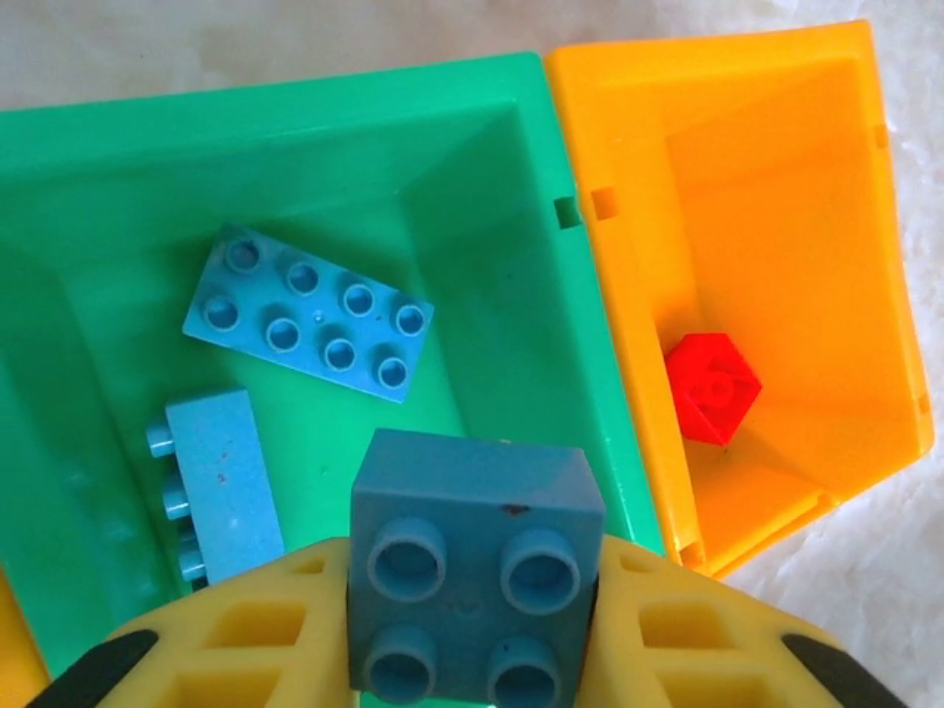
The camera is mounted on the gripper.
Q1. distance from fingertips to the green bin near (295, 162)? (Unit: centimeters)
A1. 8.8 cm

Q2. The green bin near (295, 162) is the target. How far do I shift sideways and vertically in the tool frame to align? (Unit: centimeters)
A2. Left 3.6 cm, then up 5.5 cm

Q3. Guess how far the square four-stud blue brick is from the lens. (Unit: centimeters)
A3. 7.3 cm

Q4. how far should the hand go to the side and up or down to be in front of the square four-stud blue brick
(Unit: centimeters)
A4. Right 0.1 cm, then up 1.6 cm

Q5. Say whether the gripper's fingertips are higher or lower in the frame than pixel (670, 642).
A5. Higher

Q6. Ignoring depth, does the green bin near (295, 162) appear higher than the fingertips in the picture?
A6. Yes

